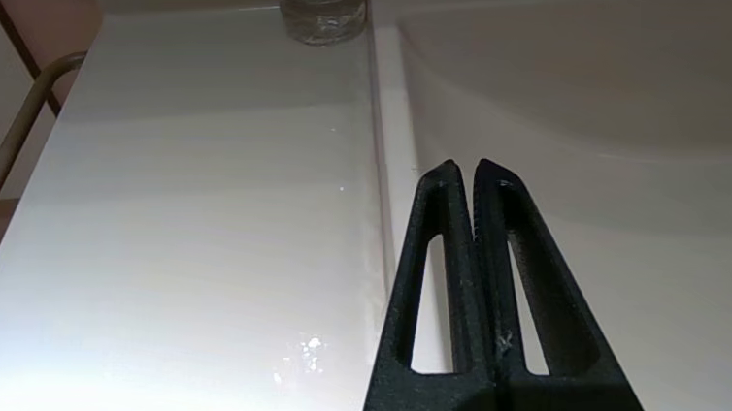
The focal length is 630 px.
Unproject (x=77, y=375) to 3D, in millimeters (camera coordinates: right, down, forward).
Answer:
(-135, 80, 301)

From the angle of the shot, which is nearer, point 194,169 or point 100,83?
point 194,169

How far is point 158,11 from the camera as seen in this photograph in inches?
20.73

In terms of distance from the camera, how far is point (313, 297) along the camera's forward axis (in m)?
0.322

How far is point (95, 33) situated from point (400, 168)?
0.381 meters

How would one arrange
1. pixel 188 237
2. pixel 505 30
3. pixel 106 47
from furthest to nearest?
pixel 106 47, pixel 505 30, pixel 188 237

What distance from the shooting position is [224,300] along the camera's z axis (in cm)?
32.4

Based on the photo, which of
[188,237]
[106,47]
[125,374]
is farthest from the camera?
[106,47]

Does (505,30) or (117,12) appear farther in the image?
(117,12)

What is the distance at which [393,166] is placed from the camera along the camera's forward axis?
0.299 meters

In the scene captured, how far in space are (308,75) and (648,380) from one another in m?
0.301

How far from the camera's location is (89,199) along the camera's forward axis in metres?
0.381

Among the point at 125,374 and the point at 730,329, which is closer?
the point at 125,374

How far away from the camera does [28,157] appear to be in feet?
1.421

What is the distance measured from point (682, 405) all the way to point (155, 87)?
1.304ft

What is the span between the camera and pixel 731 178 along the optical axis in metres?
0.437

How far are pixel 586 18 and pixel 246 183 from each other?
0.814 feet

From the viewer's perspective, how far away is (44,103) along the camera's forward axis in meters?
0.460

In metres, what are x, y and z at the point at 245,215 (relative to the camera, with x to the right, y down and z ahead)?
(-0.068, 0.006, 0.365)

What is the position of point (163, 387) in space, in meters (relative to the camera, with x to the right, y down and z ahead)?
(-0.092, 0.084, 0.294)

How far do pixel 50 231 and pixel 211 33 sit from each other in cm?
21.1

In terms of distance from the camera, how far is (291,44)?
485 mm

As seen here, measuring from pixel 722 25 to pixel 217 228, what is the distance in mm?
359
